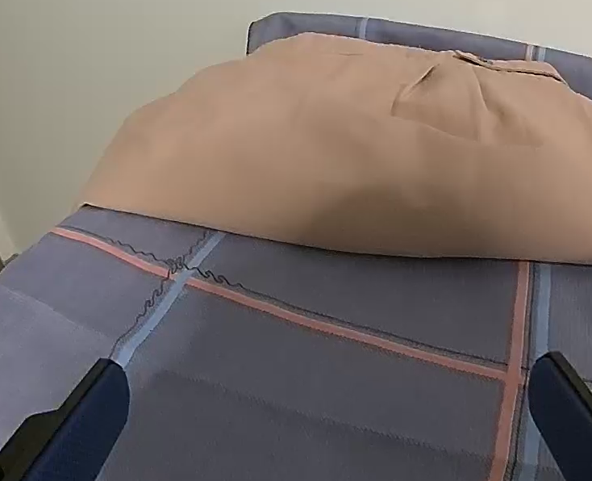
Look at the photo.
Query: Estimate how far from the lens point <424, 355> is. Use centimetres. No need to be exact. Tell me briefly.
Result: From where the picture was taken, point <424, 355> is about 20 cm away.
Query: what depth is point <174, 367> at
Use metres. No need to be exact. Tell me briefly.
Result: The distance from the camera to point <174, 367> is 0.20 m.
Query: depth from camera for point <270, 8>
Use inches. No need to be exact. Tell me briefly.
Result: From the lens, point <270, 8> is about 19 in away.
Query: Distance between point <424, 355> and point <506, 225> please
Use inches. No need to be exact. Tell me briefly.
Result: The vector from point <424, 355> to point <506, 225> has a length of 3 in.
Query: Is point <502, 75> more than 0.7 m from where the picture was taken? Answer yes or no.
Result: No
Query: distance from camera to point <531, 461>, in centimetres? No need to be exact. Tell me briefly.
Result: From the lens, point <531, 461> is about 16 cm away.
